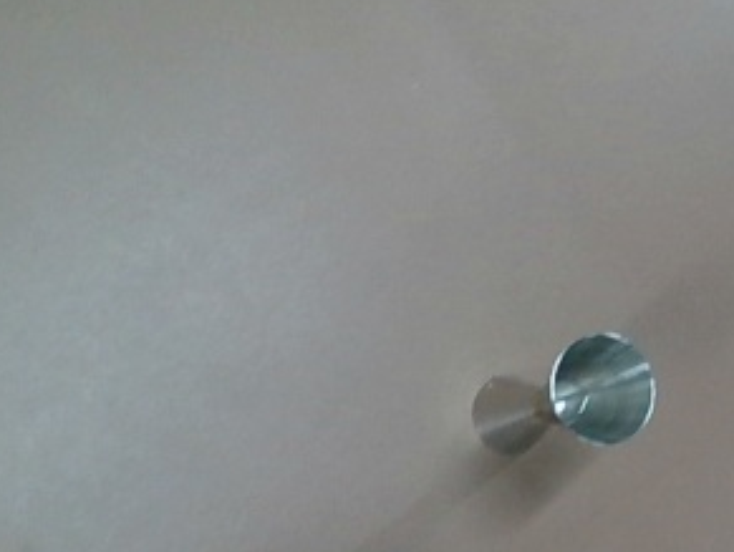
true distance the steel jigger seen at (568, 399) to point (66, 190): 0.252 m
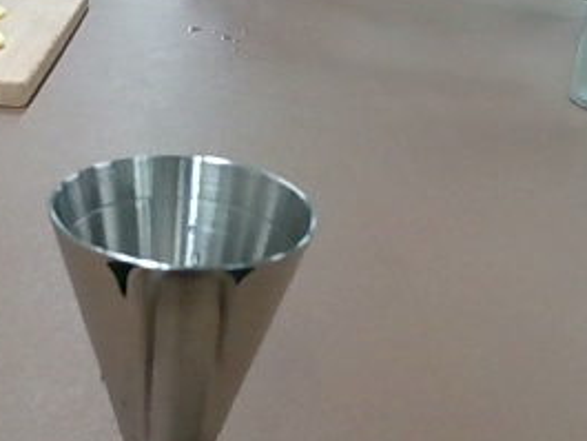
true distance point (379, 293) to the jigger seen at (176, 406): 0.230 m
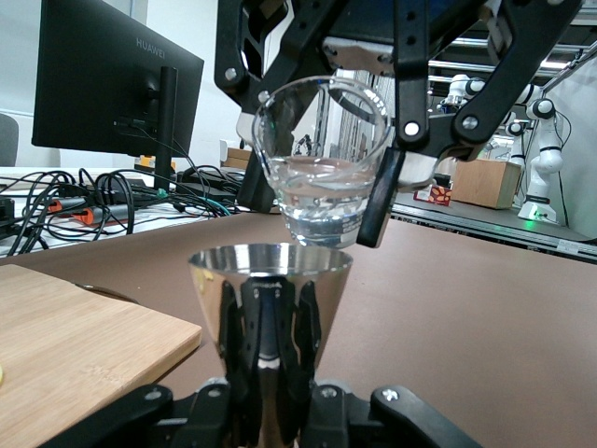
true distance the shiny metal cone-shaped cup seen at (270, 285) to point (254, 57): 0.148 m
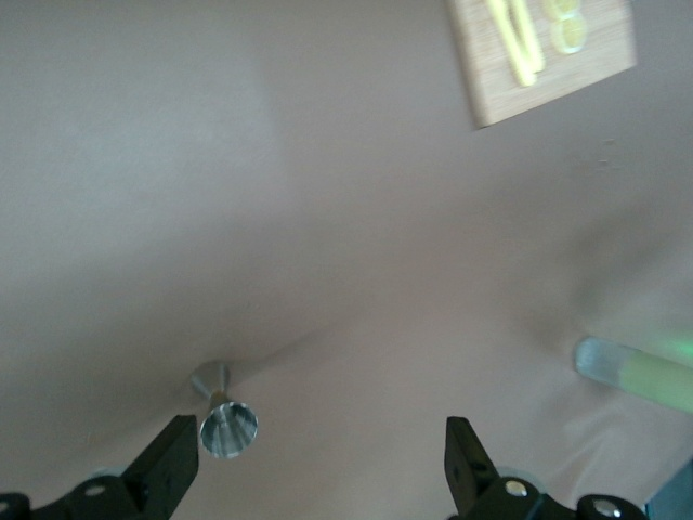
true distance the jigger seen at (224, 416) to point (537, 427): 0.570 m
